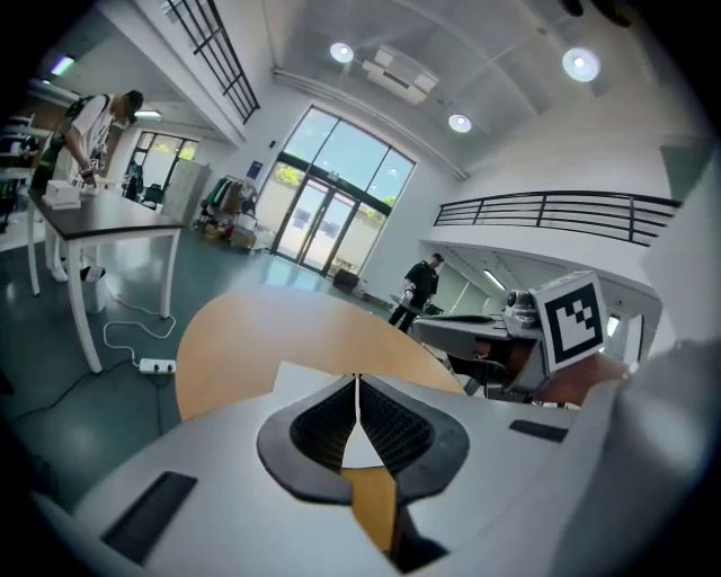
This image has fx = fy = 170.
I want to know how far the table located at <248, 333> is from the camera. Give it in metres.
0.407 metres
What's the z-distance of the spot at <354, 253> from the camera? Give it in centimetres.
479.1 centimetres
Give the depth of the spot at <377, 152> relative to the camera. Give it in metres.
3.981 metres
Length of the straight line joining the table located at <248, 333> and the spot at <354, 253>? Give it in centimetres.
456.1 centimetres
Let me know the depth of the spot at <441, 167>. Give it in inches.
162.7 inches
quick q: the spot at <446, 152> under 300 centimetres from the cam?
Nope
